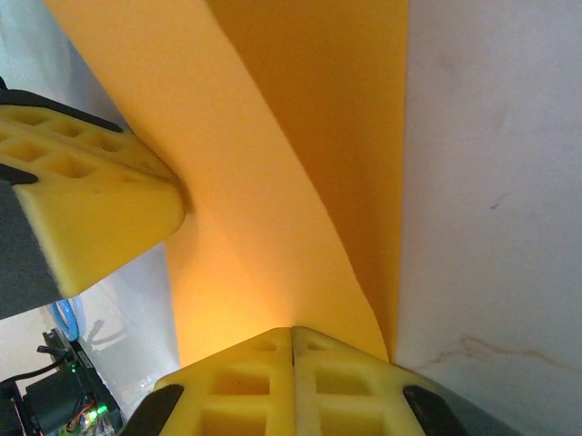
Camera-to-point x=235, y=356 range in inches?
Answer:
Roughly 2.9in
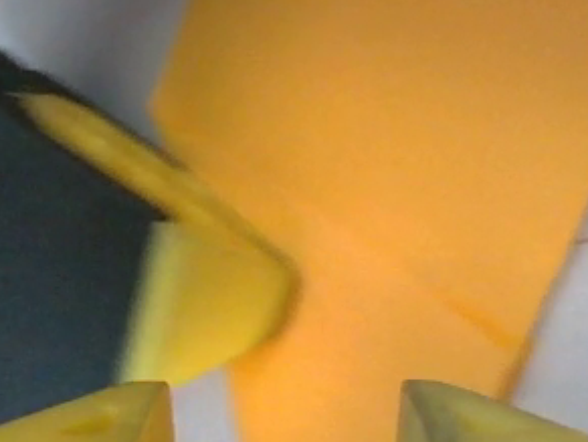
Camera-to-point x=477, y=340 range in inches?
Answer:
Roughly 5.7in
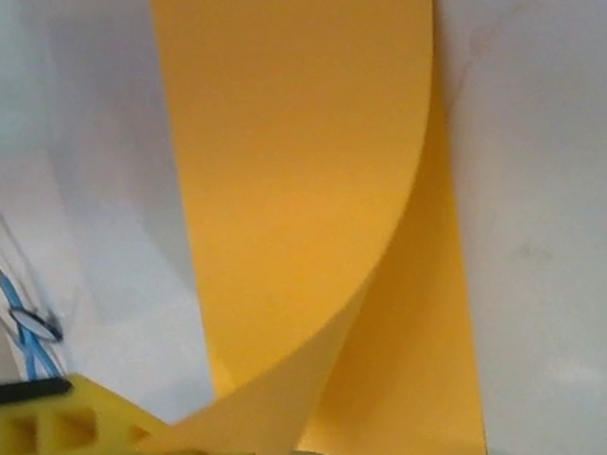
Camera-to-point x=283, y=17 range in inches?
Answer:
Roughly 5.9in
